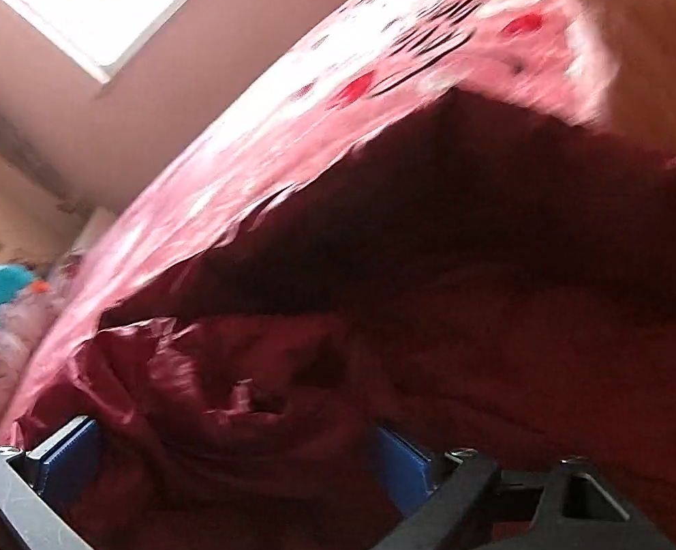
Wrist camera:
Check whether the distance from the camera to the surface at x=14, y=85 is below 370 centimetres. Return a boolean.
True
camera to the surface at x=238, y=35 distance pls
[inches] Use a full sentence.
Seen from the camera, the surface at x=238, y=35 lies at a depth of 89.6 inches.
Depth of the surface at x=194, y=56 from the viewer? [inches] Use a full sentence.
The camera is separated from the surface at x=194, y=56 by 89.9 inches.
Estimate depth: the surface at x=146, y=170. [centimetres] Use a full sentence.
The surface at x=146, y=170 has a depth from the camera of 248.5 centimetres.
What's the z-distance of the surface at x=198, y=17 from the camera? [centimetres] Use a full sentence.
From the lens, the surface at x=198, y=17 is about 219.8 centimetres away.
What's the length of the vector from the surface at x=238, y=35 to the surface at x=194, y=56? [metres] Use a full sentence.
Going straight from the surface at x=238, y=35 to the surface at x=194, y=56 covers 0.246 metres.
